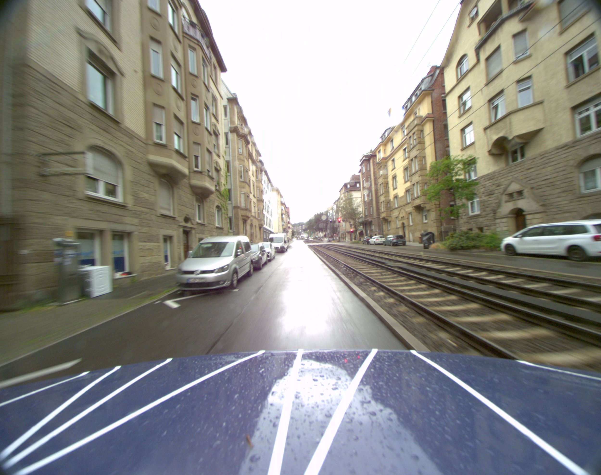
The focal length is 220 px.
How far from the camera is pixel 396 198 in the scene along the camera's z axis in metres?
36.9

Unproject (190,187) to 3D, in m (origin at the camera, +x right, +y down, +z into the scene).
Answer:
(-6.94, -3.12, 13.89)

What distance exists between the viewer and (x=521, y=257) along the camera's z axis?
36.8 feet

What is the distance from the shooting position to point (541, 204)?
1433cm

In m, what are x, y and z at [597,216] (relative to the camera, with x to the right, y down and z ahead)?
(16.54, -1.18, 12.16)

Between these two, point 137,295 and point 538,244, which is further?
point 538,244

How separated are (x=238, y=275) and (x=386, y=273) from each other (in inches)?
246

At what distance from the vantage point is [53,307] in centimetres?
578

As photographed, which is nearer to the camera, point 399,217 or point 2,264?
point 2,264

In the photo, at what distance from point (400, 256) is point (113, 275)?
51.0 feet

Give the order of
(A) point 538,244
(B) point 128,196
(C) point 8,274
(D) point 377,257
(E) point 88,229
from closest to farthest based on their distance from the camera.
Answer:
(C) point 8,274
(E) point 88,229
(B) point 128,196
(A) point 538,244
(D) point 377,257

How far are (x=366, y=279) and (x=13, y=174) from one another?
34.2 ft

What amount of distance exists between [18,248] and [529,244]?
1913 centimetres

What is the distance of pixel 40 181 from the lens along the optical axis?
19.2ft

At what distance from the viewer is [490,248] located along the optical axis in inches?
570

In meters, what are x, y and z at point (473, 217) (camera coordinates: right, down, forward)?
(16.11, -1.89, 20.37)

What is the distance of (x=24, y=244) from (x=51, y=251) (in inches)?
19.4

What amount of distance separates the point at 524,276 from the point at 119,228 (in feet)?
46.0

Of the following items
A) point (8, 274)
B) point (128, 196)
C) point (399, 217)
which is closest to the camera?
point (8, 274)

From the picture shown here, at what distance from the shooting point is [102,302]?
256 inches

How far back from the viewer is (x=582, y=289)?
208 inches

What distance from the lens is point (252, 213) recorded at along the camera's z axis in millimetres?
31932

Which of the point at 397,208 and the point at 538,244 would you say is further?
the point at 397,208
